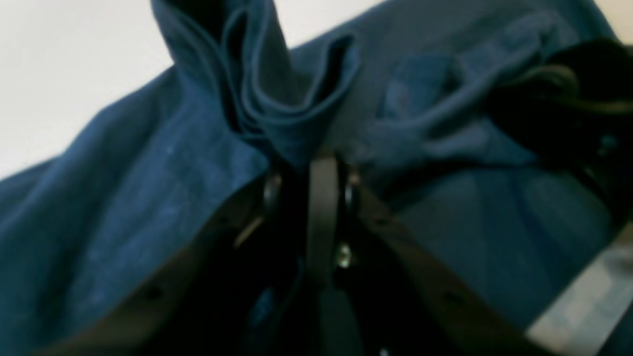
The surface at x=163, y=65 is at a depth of 171 millimetres.
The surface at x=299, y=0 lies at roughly 214 millimetres from the camera.
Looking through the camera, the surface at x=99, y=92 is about 157 millimetres away.
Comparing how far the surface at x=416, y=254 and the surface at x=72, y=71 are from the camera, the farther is the surface at x=72, y=71.
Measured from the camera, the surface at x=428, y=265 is 70 millimetres away.
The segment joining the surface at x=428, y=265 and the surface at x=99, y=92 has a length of 168 millimetres.
